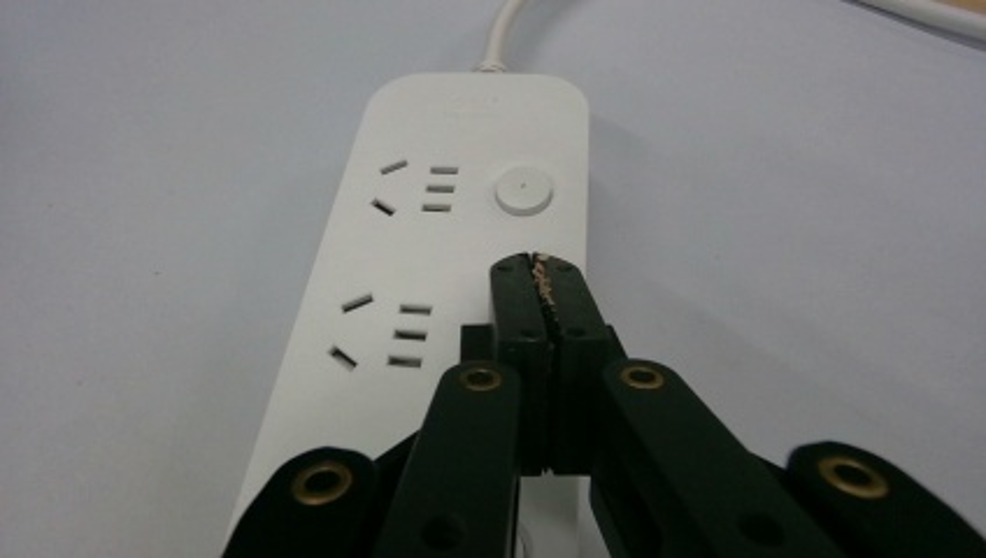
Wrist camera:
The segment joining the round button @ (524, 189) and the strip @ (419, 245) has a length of 3 cm.
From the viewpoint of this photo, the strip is 13 cm away.
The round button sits 13 cm from the camera.
